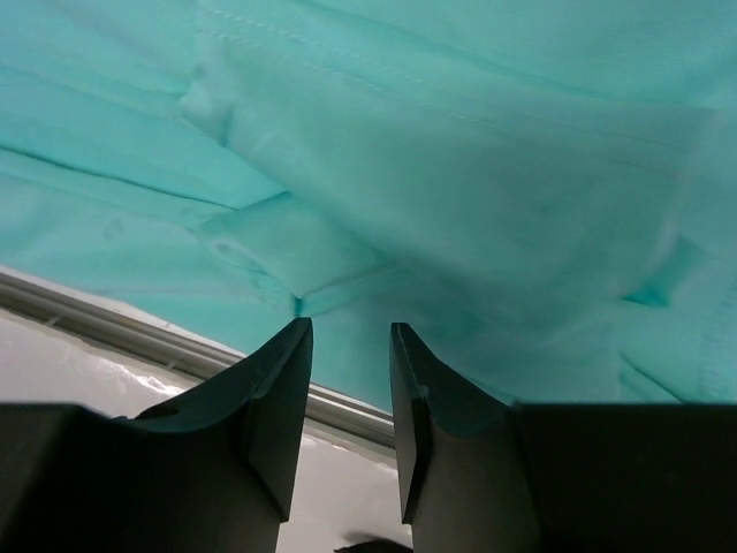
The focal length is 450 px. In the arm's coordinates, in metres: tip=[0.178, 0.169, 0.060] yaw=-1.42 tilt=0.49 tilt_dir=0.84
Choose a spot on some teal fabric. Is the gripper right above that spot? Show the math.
Teal fabric: pixel (500, 175)
Where the gripper would land: (391, 269)
Gap right in the image ≈ 0.038 m
Gap up in the image ≈ 0.044 m
Image right, in the arm's axes = (cos(yaw), sin(yaw)) = (cos(-1.42), sin(-1.42)) = (0.150, -0.989)
Image up, in the arm's axes = (-sin(yaw), cos(yaw)) = (0.989, 0.150)
Move = gap right · image right + gap up · image up = 0.038 · (0.150, -0.989) + 0.044 · (0.989, 0.150) = (0.049, -0.031) m
New position = tip + move = (0.178, 0.169) + (0.049, -0.031) = (0.227, 0.138) m
Distance to move = √(0.049² + (-0.031)²) = 0.058 m
Lined up (within 0.02 m)? 0.058 ≥ 0.02, so no
